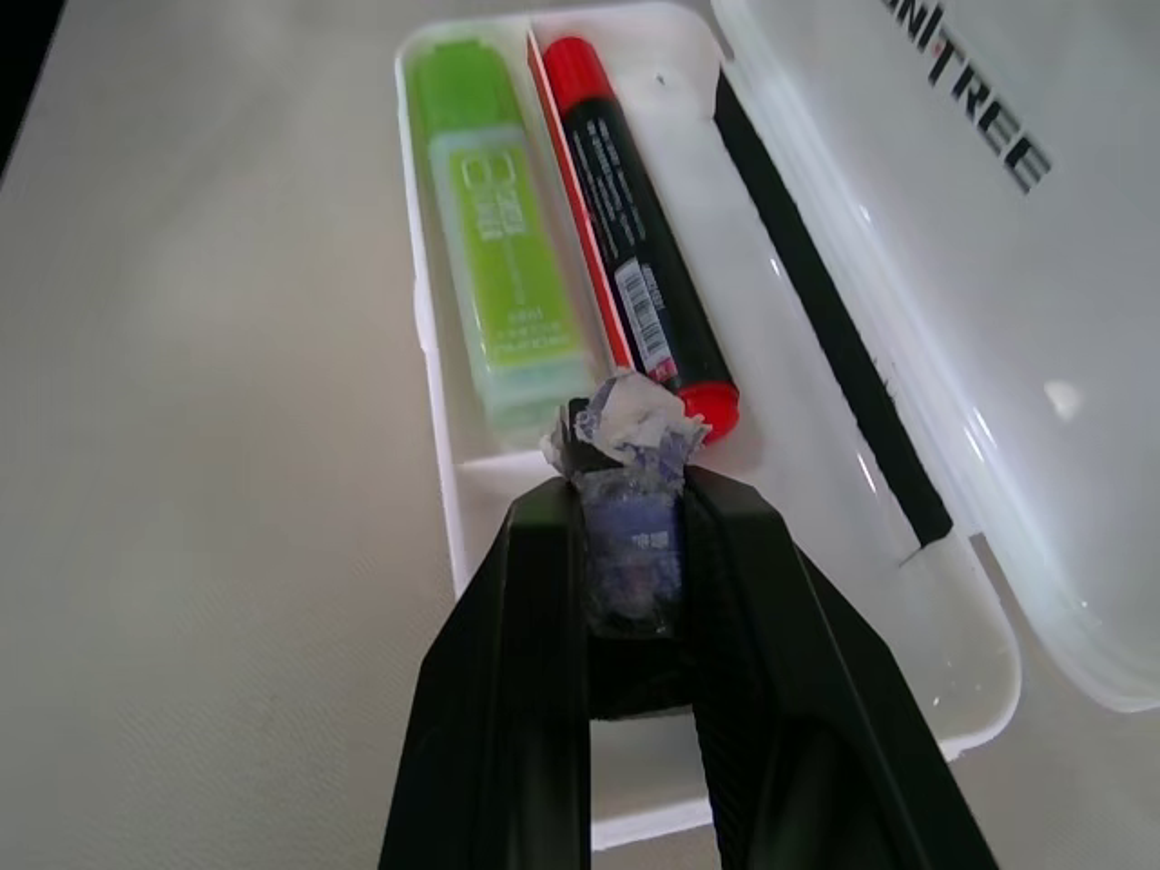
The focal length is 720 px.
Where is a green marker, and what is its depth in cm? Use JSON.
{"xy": [530, 354], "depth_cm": 14.6}
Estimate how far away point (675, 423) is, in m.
0.093
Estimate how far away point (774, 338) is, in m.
0.163
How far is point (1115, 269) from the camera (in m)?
0.090
